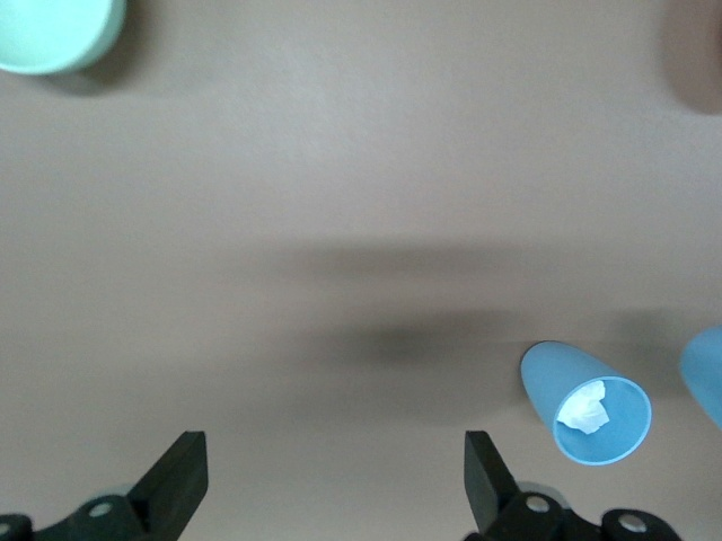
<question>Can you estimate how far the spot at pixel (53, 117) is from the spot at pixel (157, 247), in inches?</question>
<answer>Around 5.3 in</answer>
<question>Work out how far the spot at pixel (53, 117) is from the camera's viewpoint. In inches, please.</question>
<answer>Around 14.5 in</answer>
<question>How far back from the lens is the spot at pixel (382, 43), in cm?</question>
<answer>Around 36.3 cm</answer>
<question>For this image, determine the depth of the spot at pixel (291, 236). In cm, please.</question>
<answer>Around 39.9 cm</answer>
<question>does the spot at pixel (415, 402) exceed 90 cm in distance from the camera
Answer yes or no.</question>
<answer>No</answer>
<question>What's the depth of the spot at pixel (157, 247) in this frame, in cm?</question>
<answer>Around 39.6 cm</answer>
